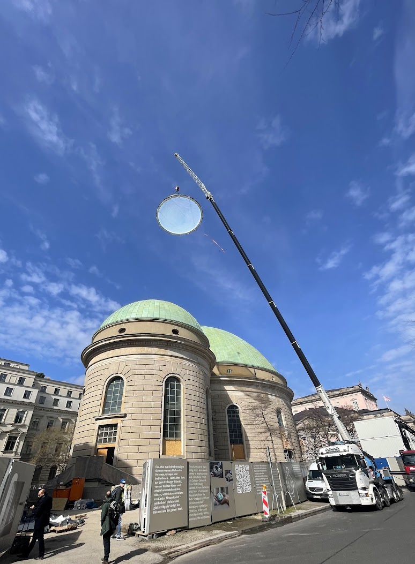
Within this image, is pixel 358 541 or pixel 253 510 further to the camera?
pixel 253 510

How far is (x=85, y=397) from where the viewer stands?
80.7 ft

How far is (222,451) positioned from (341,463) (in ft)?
59.1

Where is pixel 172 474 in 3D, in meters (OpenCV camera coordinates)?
(-1.23, 6.86, 10.77)

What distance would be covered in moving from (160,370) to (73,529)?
1275cm

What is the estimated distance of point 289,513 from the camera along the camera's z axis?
1416 cm

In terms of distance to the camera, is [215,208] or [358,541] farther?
[215,208]

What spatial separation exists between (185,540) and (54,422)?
5701cm

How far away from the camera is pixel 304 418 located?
5912 cm

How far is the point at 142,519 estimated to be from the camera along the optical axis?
1002cm

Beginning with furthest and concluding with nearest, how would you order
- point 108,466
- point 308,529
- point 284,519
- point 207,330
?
1. point 207,330
2. point 108,466
3. point 284,519
4. point 308,529

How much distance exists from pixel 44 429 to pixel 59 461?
891 cm

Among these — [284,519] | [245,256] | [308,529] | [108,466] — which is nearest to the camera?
[308,529]

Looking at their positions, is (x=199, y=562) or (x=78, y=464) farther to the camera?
(x=78, y=464)

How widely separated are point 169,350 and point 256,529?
49.1ft

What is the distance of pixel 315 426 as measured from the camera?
2012 inches

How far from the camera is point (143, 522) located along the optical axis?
9945 millimetres

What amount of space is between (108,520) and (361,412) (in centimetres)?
7009

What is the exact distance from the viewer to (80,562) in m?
7.72

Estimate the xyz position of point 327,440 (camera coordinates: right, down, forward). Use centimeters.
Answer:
(1842, 2431, 4644)

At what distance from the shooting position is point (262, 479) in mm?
14812

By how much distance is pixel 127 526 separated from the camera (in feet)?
38.1

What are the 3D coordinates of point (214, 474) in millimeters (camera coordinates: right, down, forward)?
(296, 7890, 12352)
